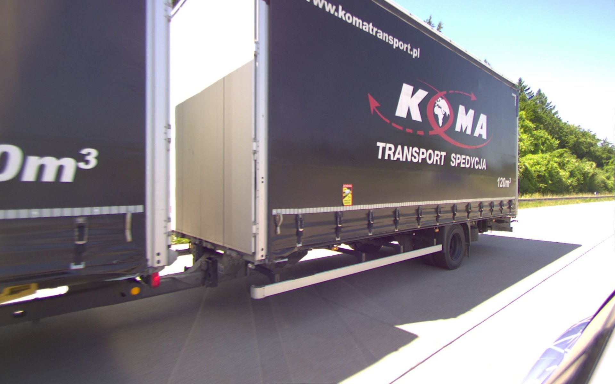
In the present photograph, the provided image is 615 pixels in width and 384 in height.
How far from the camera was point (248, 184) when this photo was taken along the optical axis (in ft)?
13.4

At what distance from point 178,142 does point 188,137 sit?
0.35m

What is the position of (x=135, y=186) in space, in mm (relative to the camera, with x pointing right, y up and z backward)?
(-5870, 52, -11124)

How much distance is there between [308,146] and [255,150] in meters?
0.84

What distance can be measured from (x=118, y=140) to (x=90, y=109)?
1264 millimetres

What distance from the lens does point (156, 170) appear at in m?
4.81

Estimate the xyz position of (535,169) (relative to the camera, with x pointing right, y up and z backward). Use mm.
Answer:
(29438, 2299, -40314)

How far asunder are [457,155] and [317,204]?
351 cm

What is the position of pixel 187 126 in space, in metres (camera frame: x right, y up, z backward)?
(-1.40, 0.72, -3.86)

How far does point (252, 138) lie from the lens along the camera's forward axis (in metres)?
3.99

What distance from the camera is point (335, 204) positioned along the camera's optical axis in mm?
3564

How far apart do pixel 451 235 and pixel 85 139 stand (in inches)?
447

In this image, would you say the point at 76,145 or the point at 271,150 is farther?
the point at 76,145

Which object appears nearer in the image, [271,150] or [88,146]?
[271,150]

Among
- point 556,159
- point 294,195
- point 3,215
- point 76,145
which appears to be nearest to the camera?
point 3,215

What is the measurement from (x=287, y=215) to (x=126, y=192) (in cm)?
903

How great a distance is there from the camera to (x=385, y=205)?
4.28 m

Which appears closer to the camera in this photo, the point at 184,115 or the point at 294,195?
the point at 294,195

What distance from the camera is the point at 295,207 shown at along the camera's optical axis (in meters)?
3.35

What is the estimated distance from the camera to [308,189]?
342 centimetres

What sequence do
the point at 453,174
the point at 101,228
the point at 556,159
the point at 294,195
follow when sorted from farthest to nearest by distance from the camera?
the point at 556,159 → the point at 101,228 → the point at 453,174 → the point at 294,195

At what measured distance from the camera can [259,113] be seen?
12.6 feet

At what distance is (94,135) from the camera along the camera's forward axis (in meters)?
10.7
